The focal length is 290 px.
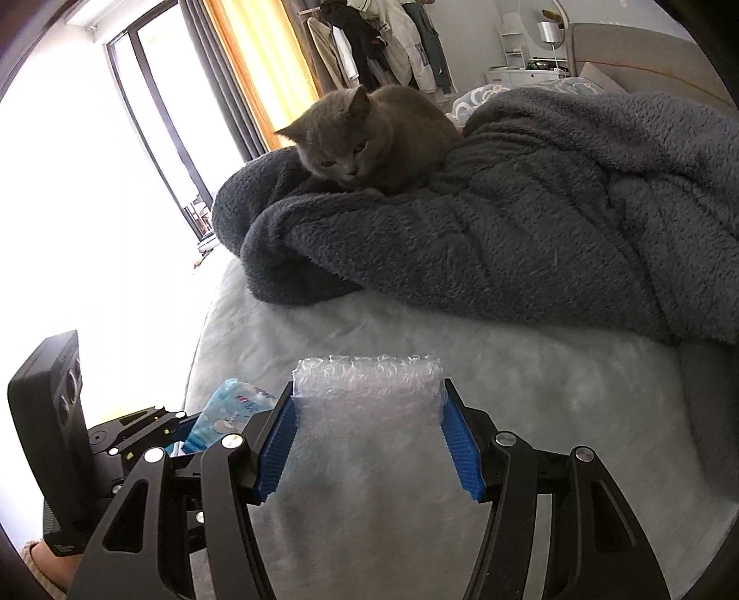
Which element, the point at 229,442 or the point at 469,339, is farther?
the point at 469,339

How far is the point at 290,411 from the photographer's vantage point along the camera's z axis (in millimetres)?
102

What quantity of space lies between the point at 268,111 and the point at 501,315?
1850 millimetres

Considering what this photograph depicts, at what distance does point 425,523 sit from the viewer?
136 mm

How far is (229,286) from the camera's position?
44.9 centimetres

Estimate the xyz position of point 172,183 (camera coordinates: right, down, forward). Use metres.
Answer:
(-1.570, -1.016, 1.695)

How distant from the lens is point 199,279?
5.414 ft

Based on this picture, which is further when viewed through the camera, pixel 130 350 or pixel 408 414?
pixel 130 350

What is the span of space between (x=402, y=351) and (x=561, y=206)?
0.656ft

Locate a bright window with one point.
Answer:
[163, 73]

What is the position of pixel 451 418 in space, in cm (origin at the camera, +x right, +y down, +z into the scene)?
(3.1, 4.1, 9.9)

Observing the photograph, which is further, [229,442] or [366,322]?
[366,322]

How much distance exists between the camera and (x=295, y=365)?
0.882ft

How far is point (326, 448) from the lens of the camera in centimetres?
19.4

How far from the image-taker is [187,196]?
1.853 metres

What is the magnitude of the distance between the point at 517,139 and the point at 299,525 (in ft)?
1.398

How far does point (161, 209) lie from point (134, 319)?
998 millimetres

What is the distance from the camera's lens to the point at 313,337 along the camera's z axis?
295 mm
